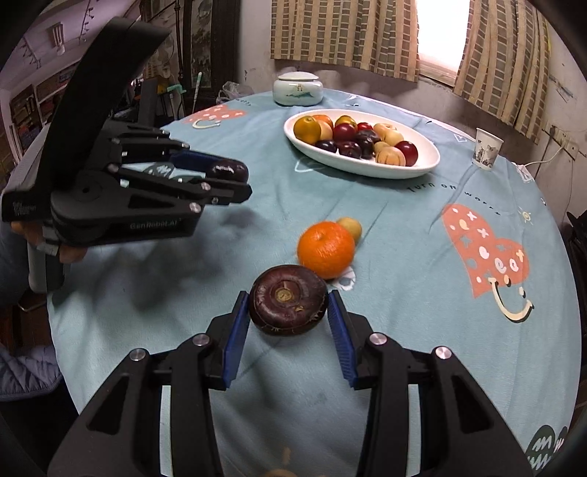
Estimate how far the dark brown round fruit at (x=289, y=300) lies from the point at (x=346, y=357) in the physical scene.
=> My estimate is 1.7 inches.
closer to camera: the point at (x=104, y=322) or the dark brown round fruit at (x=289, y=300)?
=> That would be the dark brown round fruit at (x=289, y=300).
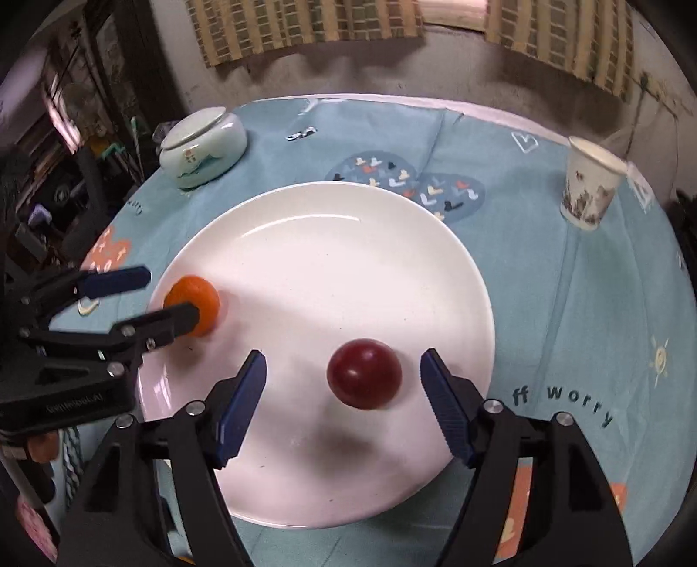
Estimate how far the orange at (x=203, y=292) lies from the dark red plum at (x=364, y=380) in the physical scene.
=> My estimate is 5.0 inches.
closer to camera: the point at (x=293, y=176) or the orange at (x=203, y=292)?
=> That would be the orange at (x=203, y=292).
